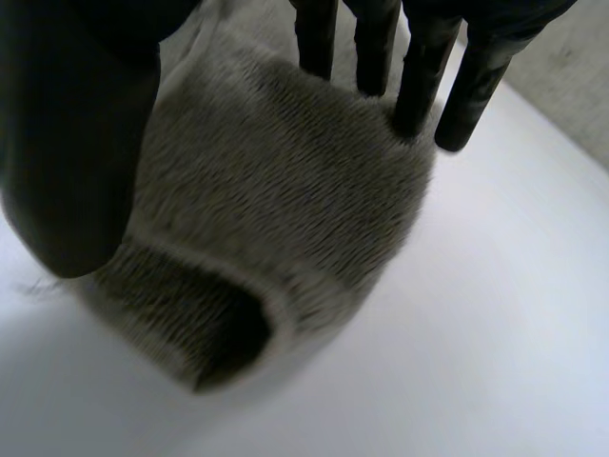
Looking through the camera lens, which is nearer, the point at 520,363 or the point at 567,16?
the point at 520,363

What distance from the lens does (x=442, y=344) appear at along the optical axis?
29.8cm

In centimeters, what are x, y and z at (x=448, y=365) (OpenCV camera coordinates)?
(11.5, 10.9, 29.1)

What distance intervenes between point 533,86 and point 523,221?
0.286 metres

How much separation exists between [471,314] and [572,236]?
0.201m

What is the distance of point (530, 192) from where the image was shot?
0.436 meters

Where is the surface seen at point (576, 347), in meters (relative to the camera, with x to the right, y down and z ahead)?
(0.253, 0.113, 0.342)

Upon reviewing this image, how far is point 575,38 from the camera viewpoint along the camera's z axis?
519 millimetres

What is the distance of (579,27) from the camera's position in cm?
51.2

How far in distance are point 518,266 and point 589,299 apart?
8.8 cm

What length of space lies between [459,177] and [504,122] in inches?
6.47

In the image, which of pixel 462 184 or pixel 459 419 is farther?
pixel 462 184

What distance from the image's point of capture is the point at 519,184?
437 millimetres

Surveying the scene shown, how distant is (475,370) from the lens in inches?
11.68

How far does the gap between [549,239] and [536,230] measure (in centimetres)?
1.8

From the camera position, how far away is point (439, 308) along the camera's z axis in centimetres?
31.2

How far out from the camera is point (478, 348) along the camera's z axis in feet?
1.006

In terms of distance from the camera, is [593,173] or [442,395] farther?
[593,173]

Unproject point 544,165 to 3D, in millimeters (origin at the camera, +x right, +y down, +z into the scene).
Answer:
(314, -78, 479)

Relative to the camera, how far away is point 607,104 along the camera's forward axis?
51.8 centimetres

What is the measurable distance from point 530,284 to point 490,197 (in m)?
0.099
